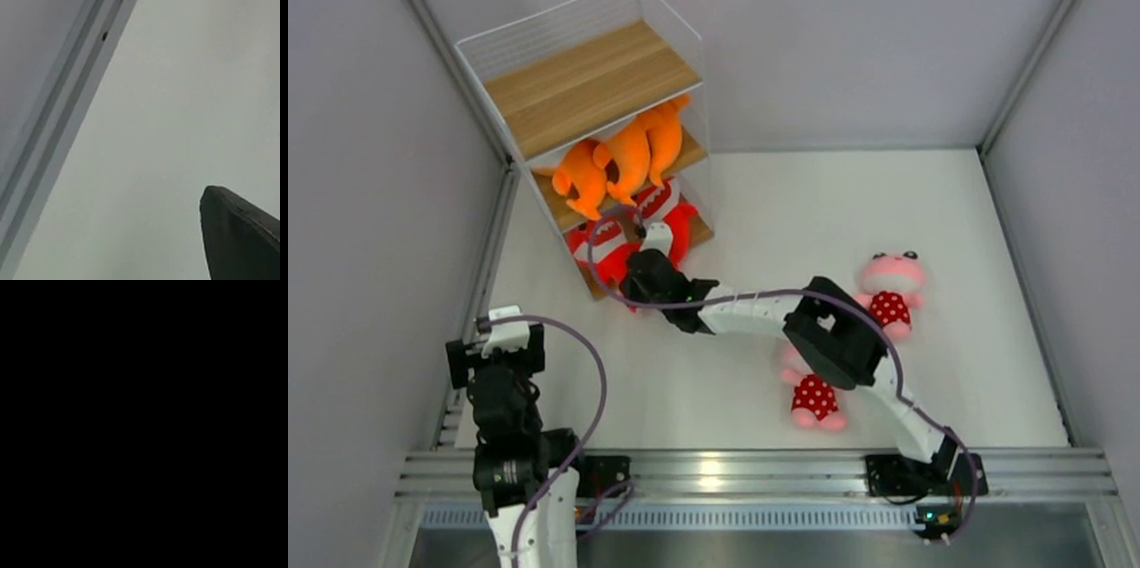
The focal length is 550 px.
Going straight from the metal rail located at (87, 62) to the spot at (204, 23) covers 9.9 cm.
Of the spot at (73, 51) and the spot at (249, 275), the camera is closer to the spot at (249, 275).
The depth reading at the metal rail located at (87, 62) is 45.4 cm.
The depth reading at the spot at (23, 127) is 45.1 cm.
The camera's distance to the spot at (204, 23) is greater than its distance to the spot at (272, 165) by 6.7 cm.
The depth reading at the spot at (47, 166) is 41.2 cm.
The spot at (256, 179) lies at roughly 35.1 cm from the camera.
